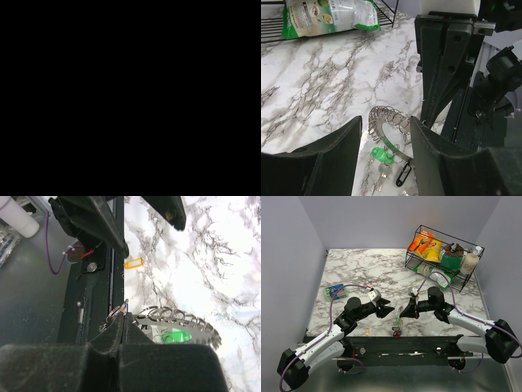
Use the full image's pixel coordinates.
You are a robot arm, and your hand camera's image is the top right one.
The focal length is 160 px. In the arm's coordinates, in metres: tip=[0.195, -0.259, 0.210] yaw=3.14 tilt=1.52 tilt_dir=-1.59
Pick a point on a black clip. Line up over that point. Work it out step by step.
Black clip: pixel (403, 175)
Where the gripper would land: (369, 170)
Offset right in the image ≈ 0.066 m
Offset up in the image ≈ -0.007 m
Image right, in the arm's axes = (cos(yaw), sin(yaw)) = (cos(3.14), sin(3.14)) = (-1.000, 0.002)
Image up, in the arm's axes = (-sin(yaw), cos(yaw)) = (-0.002, -1.000)
Move = offset right × image right + offset up × image up = 0.066 × (-1.000, 0.002) + (-0.007) × (-0.002, -1.000) = (-0.066, 0.007) m
Target = tip + move = (0.195, -0.259) + (-0.066, 0.007) = (0.129, -0.252) m
Length of the move = √((-0.066)² + 0.007²) = 0.066 m
Lined up before moving (within 0.02 m)? 0.066 ≥ 0.02, so no
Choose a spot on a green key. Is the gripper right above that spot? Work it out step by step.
Green key: pixel (379, 154)
Where the gripper would land: (369, 170)
Offset right in the image ≈ 0.018 m
Offset up in the image ≈ 0.029 m
Image right, in the arm's axes = (cos(yaw), sin(yaw)) = (cos(3.14), sin(3.14)) = (-1.000, 0.002)
Image up, in the arm's axes = (-sin(yaw), cos(yaw)) = (-0.002, -1.000)
Move = offset right × image right + offset up × image up = 0.018 × (-1.000, 0.002) + 0.029 × (-0.002, -1.000) = (-0.018, -0.029) m
Target = tip + move = (0.195, -0.259) + (-0.018, -0.029) = (0.177, -0.288) m
Length of the move = √((-0.018)² + (-0.029)²) = 0.034 m
Lined up (within 0.02 m)? 0.034 ≥ 0.02, so no
